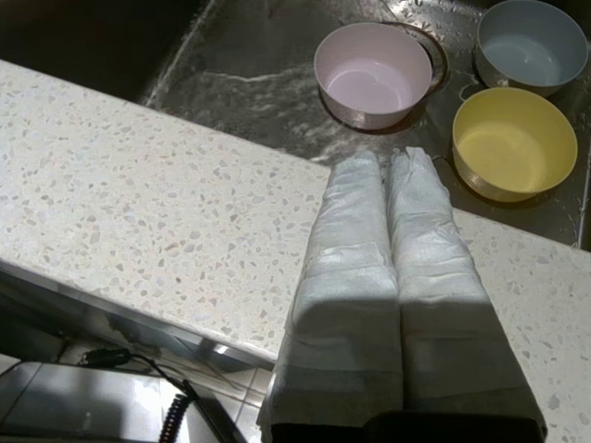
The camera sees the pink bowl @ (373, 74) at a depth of 21.8 inches.
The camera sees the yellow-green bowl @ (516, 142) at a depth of 19.9 inches.
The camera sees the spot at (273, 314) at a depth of 8.8 inches.
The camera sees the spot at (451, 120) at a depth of 21.1 inches.
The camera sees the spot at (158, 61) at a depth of 22.4 inches.
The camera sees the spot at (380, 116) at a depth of 19.6 inches.
